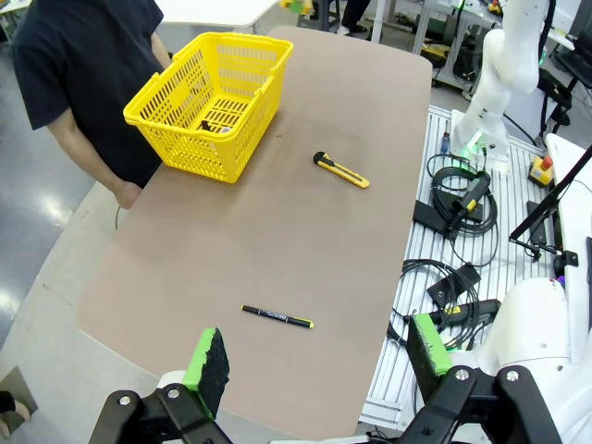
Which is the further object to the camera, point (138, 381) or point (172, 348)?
point (138, 381)

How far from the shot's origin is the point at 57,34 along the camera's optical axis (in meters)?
0.50

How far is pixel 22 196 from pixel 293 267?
7.509 ft

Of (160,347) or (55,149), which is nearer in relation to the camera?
(160,347)

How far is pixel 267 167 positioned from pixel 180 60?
0.33 metres

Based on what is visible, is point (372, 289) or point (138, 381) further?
point (138, 381)

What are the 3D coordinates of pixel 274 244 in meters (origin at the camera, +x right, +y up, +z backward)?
(-0.040, -0.039, -0.663)

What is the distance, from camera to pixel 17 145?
2086mm

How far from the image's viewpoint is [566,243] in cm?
74.7

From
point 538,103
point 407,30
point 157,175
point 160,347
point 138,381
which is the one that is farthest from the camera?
point 407,30

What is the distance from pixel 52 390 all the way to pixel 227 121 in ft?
5.17

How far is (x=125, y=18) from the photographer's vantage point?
0.63 metres

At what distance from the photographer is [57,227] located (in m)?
1.70

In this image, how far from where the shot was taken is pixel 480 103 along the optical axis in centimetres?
84.8

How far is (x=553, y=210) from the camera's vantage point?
0.86 metres

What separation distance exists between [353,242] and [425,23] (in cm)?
201.1

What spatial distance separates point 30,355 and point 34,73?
5.089ft

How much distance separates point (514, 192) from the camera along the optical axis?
919 millimetres

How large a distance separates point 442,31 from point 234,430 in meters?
3.12

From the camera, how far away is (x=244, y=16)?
3.888ft

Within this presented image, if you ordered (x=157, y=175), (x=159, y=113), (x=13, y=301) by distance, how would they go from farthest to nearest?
(x=13, y=301) → (x=157, y=175) → (x=159, y=113)

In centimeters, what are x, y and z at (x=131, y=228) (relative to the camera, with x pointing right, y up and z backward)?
(-35.6, -0.7, -67.6)

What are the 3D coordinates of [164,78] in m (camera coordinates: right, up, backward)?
(-0.289, 0.326, -0.657)
